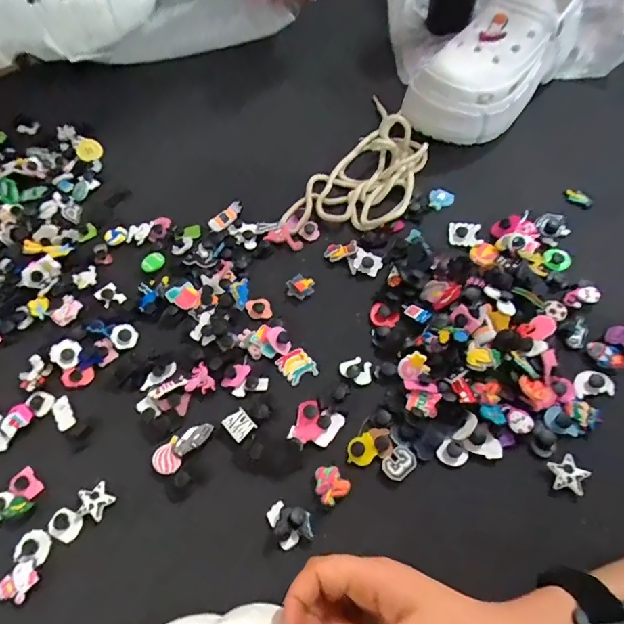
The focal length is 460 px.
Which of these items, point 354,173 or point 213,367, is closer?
point 213,367

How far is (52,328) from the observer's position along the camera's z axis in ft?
1.46

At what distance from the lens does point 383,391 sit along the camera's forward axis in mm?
383

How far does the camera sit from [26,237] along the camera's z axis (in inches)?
19.30

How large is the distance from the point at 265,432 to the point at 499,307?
0.23 meters

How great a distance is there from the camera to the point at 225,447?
37.0 centimetres

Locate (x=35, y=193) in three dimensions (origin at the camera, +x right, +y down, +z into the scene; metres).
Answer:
(-0.329, -0.140, 0.544)

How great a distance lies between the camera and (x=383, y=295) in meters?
0.42

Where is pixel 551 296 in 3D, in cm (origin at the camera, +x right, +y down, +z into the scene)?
(21.7, -1.4, 41.5)

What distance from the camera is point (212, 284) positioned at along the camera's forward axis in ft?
1.47

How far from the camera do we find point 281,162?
0.74m

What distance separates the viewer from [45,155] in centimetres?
57.3

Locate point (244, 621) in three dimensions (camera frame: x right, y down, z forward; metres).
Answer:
(-0.042, 0.191, 0.283)

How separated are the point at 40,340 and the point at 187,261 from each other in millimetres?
158

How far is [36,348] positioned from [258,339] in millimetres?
214

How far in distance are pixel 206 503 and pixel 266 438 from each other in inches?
2.60

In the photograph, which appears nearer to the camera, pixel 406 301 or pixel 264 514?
pixel 264 514

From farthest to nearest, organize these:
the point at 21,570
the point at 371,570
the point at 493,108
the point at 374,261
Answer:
the point at 493,108 > the point at 374,261 > the point at 21,570 > the point at 371,570

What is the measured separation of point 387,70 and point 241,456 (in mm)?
536

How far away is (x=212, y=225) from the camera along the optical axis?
0.50 m

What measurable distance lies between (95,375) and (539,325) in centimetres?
39.6

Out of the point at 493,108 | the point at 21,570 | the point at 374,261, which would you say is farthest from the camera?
the point at 493,108

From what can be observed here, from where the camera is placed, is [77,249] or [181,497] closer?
[181,497]
